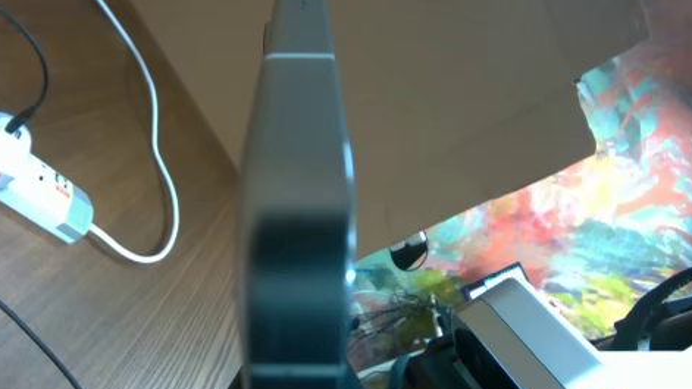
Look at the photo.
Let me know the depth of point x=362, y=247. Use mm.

~1057 mm

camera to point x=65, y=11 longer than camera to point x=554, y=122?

No

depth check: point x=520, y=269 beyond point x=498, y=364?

Yes

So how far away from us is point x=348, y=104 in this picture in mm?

~946 mm

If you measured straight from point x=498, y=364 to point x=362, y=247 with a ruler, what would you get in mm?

~919 mm

